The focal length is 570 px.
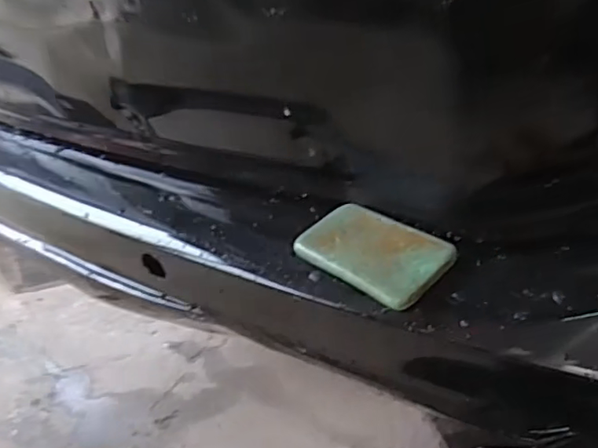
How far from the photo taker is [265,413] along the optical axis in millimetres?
1164

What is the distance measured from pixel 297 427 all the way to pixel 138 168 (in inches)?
27.69

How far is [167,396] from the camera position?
127.5 cm

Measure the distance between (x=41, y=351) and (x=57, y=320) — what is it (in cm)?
10.9

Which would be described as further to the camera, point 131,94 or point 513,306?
point 131,94

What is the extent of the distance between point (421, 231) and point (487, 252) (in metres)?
0.047

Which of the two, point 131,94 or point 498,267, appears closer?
point 498,267

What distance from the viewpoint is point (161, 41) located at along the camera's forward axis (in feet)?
1.475

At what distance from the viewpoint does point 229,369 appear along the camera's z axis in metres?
1.284

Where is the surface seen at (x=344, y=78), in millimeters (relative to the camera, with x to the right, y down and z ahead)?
(34, -104, 412)

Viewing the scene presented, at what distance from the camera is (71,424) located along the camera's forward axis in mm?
1274

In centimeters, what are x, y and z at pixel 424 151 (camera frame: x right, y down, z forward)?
(8.8, -5.1, 39.2)

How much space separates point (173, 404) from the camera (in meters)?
1.251

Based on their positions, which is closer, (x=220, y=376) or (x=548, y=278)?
(x=548, y=278)

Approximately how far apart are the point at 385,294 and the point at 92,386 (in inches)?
46.69

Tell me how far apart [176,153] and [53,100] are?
0.153m

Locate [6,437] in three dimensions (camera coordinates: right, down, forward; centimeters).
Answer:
(-60.0, 44.6, 126.4)

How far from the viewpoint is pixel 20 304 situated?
1.659m

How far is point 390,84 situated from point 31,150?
1.710 ft

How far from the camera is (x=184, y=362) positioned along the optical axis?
4.441ft

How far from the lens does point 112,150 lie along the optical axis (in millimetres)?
614

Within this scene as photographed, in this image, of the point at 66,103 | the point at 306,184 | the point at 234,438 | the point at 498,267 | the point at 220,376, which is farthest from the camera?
the point at 220,376

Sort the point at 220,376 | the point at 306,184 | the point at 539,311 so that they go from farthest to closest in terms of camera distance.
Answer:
the point at 220,376, the point at 306,184, the point at 539,311
